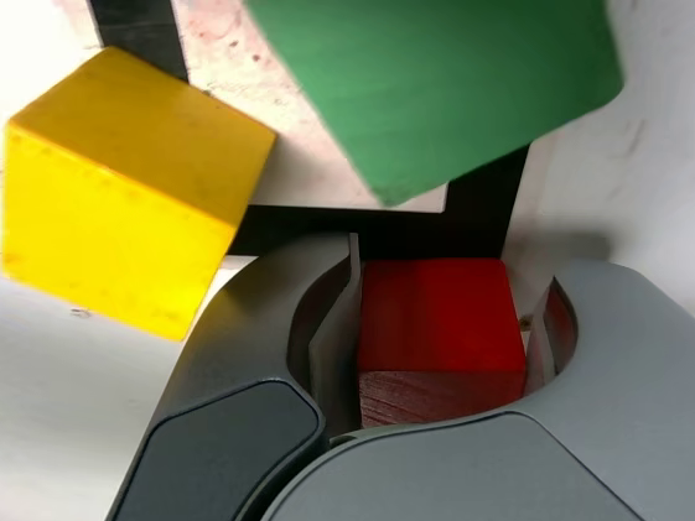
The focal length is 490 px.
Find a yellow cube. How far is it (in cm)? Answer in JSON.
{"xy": [123, 235], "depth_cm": 8.8}
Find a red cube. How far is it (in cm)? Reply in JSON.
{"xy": [441, 324], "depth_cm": 11.3}
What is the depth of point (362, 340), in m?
0.112
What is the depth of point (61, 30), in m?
0.098
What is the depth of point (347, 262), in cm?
10.3
